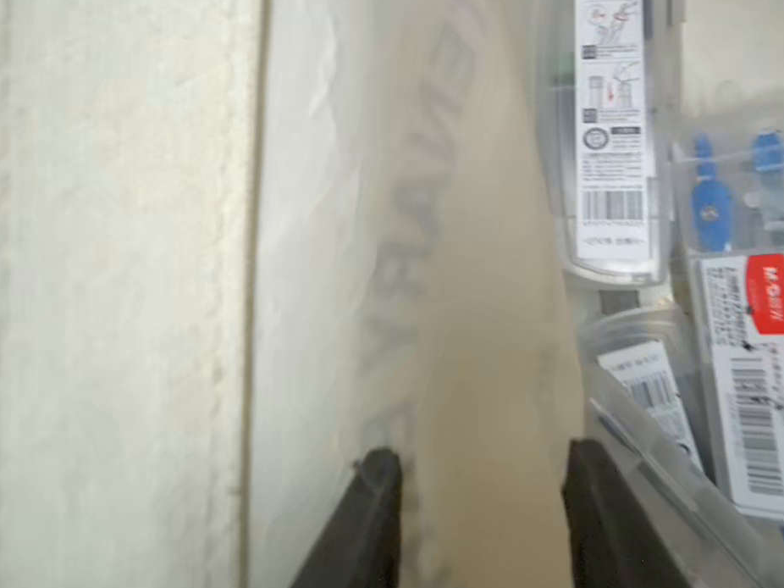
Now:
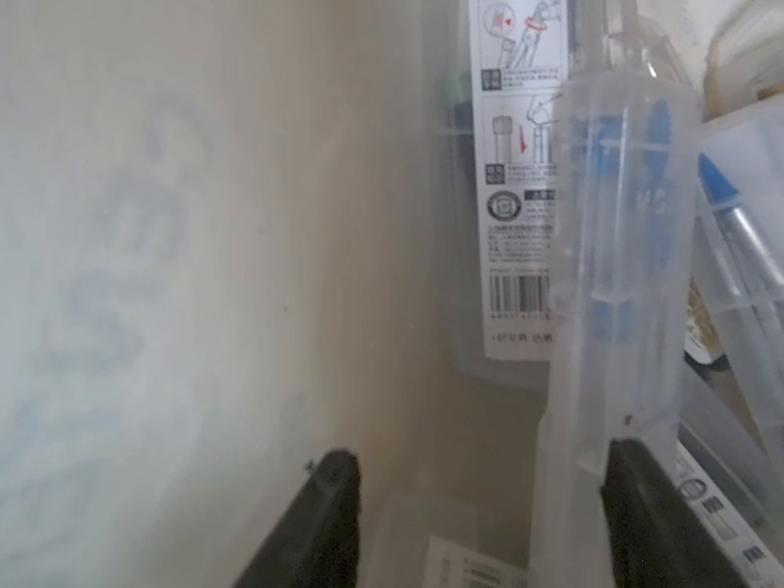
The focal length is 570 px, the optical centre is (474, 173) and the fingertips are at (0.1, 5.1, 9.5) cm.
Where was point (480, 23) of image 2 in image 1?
[583, 16]
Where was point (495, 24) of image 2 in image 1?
[593, 17]
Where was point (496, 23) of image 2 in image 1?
[593, 16]
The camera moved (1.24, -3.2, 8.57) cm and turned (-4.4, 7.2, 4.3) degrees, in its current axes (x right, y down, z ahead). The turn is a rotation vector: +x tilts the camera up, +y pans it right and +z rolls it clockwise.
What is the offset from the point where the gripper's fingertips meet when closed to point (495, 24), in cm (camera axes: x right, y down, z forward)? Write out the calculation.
Same point in image 1: (593, 17)
Lens distortion: small, but non-square pixels can throw off triangulation
Depth by eye ~ 16.7 cm
Right of the camera ~ 0.6 cm
Down from the camera ~ -4.1 cm
Offset = (right, down, depth) - fingertips = (0.6, -4.1, 16.7) - (0.1, 5.1, 9.5) = (0.5, -9.2, 7.2) cm
Would closing now pinch that exact spot? no
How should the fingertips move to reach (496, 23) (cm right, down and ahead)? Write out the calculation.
Same point in image 1: (593, 16)
Lens distortion: small, but non-square pixels can throw off triangulation
Depth by eye ~ 16.7 cm
Right of the camera ~ 0.6 cm
Down from the camera ~ -4.1 cm
Offset = (right, down, depth) - fingertips = (0.6, -4.1, 16.7) - (0.1, 5.1, 9.5) = (0.5, -9.2, 7.2) cm
Would closing now pinch that exact spot? no
